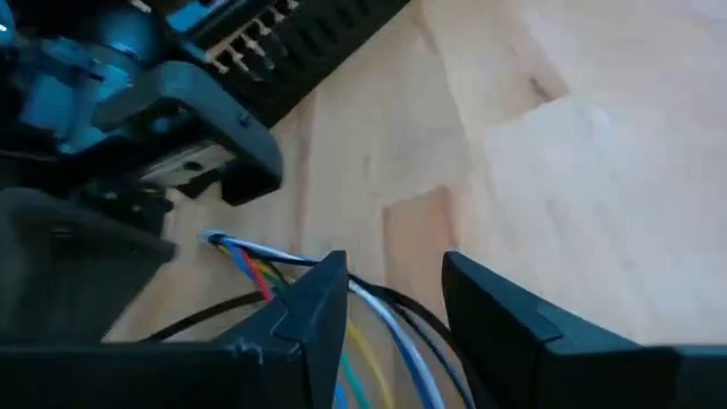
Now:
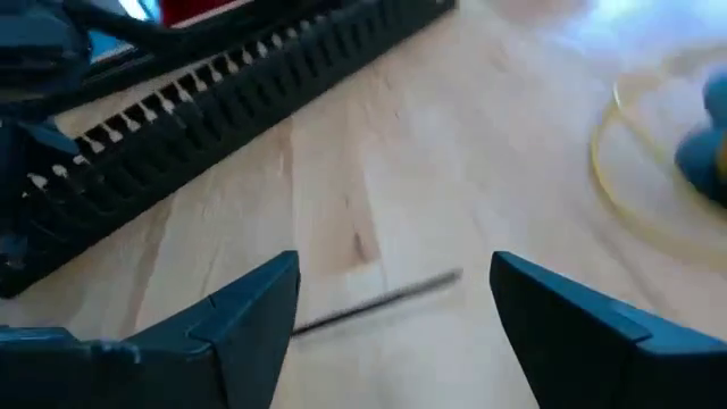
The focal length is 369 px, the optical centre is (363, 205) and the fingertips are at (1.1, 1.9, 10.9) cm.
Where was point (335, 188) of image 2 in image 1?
[496, 44]
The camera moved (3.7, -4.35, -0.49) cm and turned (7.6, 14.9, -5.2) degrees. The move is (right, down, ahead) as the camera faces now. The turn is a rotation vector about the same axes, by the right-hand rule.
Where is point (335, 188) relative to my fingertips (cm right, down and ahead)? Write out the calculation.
Same point in image 1: (496, 44)
Lens distortion: small
Corrected for the turn = (496, 44) rotated by (-7.6, -14.9, 5.2) degrees = (402, 114)
Shift in y = 114 - 188 = -74 px
Pixels from centre = 114 - 205 = -91 px
Depth = (focal length × move down - pixels from centre × move ahead) / shift = (369 × (-4.35) - (-91) × (-0.49)) / (-74) = (-1605.15 - 44.59) / (-74) = -1649.74 / (-74) = 22.3 cm
Right of the camera = (x - centre x) × depth / focal length = (335 - 363) × 22.3 / 369 = -1.7 cm
Down from the camera = (y - centre y) × depth / focal length = (188 - 205) × 22.3 / 369 = -1.0 cm
Offset = (right, down, depth) - fingertips = (-1.7, -1.0, 22.3) - (1.1, 1.9, 10.9) = (-2.8, -2.9, 11.4) cm
Between the fingers? no
